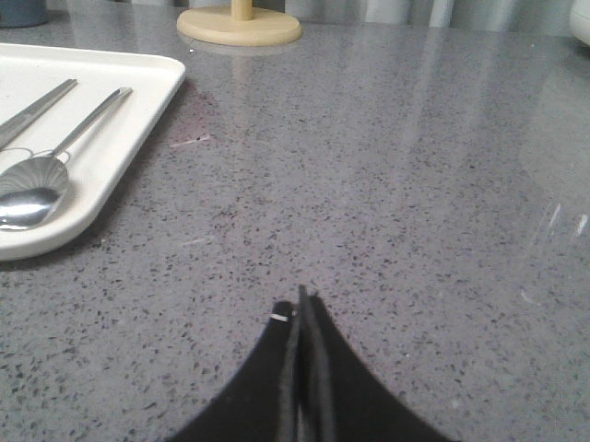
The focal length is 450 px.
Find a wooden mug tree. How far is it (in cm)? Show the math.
Location: (236, 25)
Opposite edges: (177, 23), (298, 23)
Size in pixels = 298 - 177 = 121 px
Physical size ≈ 14.3 cm
Distance = focal length · physical size / size in pixels = 450 · 14.3 / 121 = 53.2 cm
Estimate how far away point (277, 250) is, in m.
0.22
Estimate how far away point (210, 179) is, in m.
0.27
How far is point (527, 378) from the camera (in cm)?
16.8
